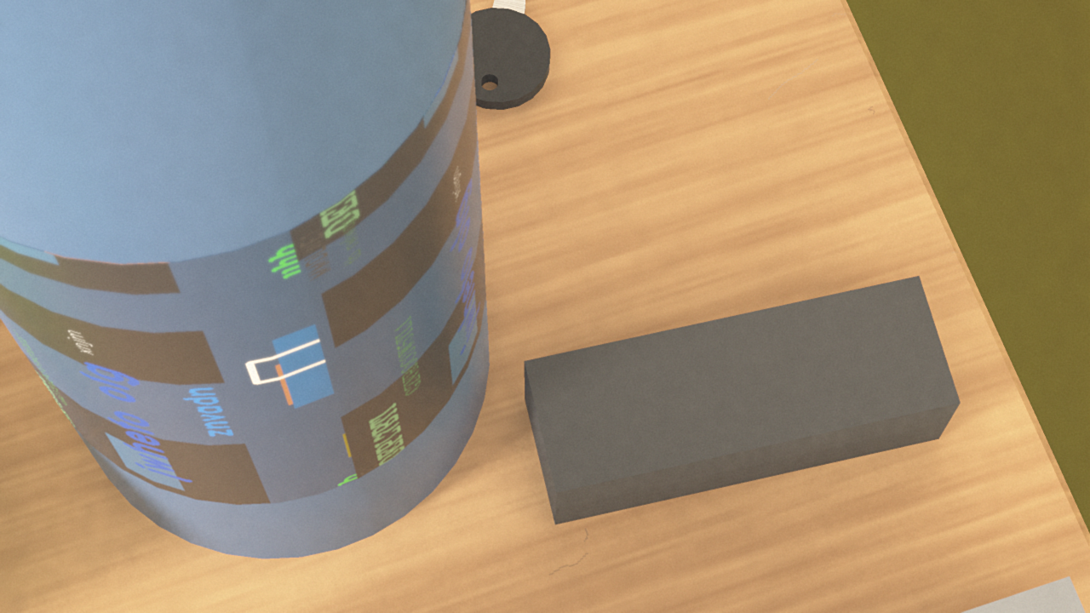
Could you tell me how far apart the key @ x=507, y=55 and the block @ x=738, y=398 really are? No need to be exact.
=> 101 mm
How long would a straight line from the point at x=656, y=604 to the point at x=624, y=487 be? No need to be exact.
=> 27 mm
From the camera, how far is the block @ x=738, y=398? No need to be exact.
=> 405 mm
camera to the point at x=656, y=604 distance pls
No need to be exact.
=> 413 mm
